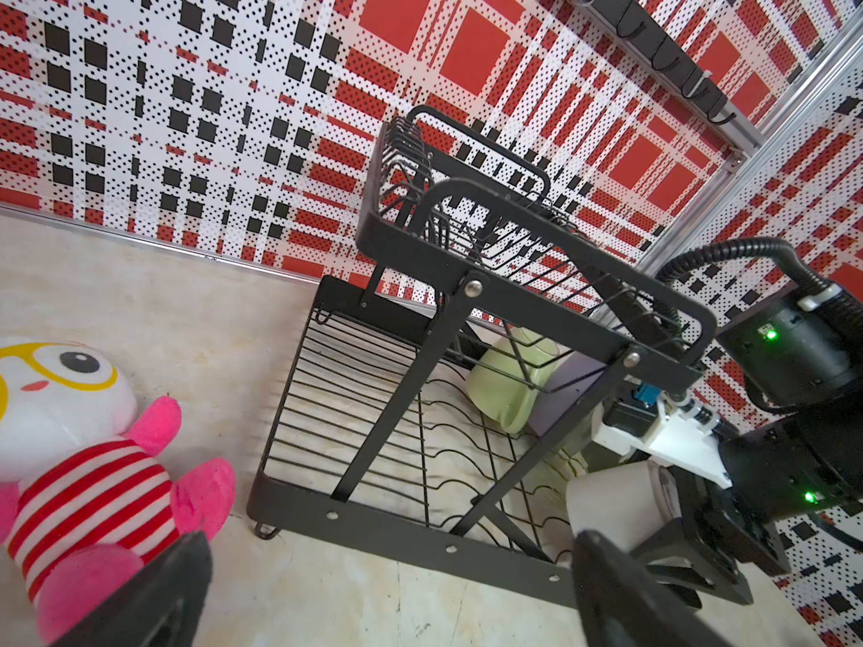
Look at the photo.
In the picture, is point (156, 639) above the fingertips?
No
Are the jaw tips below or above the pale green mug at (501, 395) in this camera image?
Below
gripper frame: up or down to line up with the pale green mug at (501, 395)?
Down
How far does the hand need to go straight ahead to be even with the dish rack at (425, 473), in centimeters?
Around 23.0 cm
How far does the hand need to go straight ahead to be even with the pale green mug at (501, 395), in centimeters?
Around 32.5 cm
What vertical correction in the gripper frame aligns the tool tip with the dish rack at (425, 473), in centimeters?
Down: 20.8 cm
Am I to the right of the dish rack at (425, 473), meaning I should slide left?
No
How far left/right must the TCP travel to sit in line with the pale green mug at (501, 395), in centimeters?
Right: 13.9 cm
